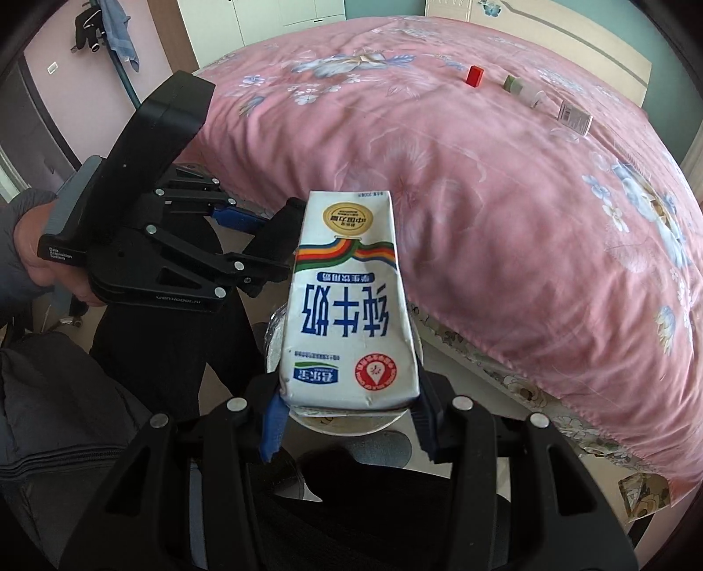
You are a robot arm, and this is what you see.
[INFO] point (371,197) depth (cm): 15
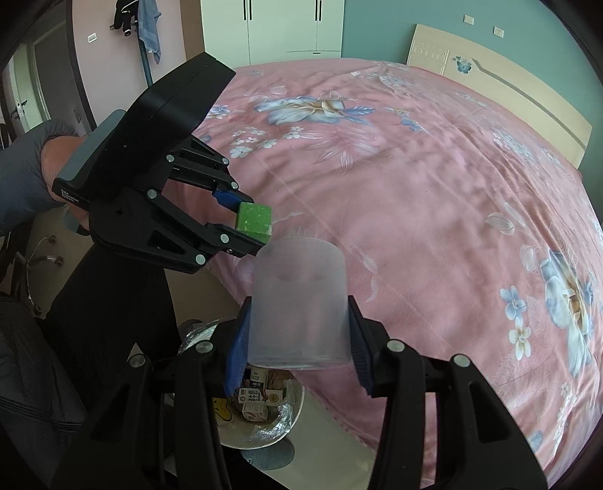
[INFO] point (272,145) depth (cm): 30
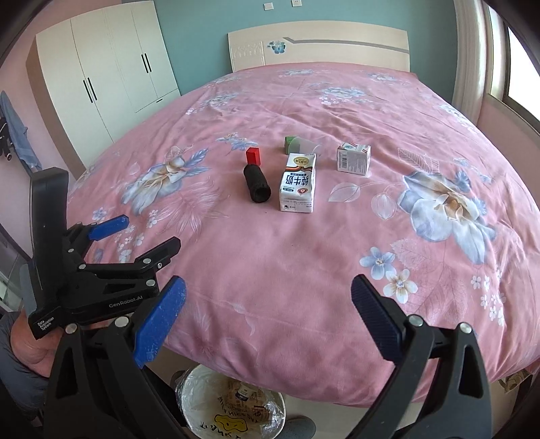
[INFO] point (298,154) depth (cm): 36
